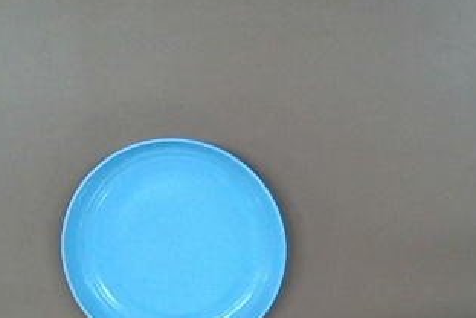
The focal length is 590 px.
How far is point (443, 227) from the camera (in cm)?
54.1
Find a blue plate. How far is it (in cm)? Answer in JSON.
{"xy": [173, 249], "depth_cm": 54.4}
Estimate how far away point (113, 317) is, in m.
0.551
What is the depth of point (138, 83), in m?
0.522
